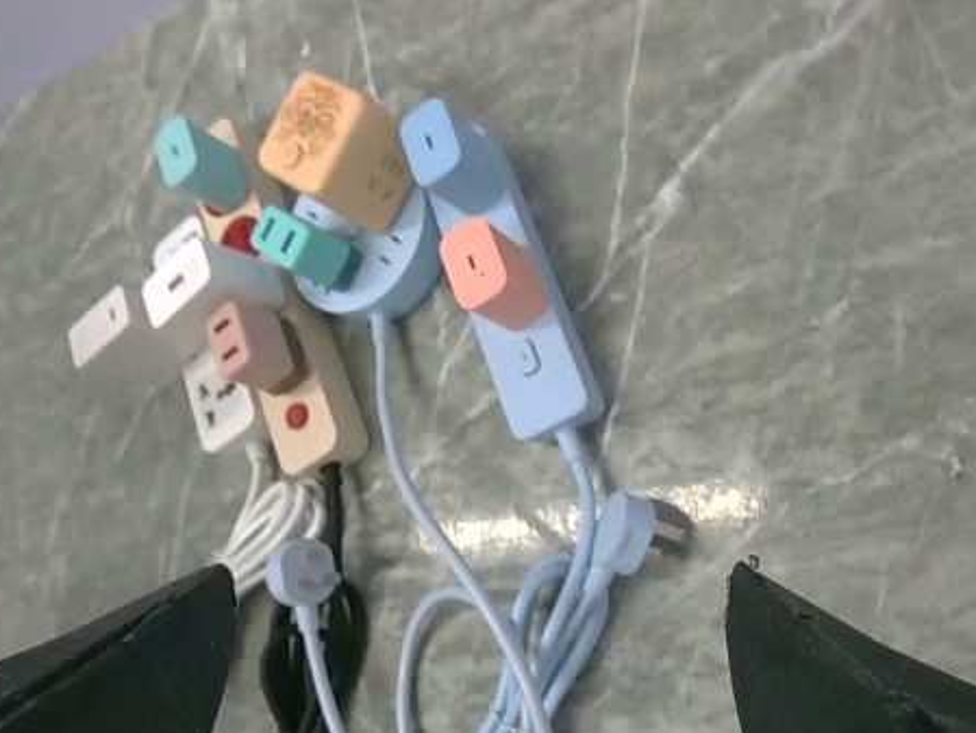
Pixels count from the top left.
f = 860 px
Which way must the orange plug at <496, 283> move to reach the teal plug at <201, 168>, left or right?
left
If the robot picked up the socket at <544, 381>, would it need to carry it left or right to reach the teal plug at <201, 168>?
left
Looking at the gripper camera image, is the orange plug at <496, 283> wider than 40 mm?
yep
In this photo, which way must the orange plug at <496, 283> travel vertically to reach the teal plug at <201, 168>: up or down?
up
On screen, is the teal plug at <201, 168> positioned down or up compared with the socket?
up
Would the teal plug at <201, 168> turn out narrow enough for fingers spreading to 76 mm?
yep
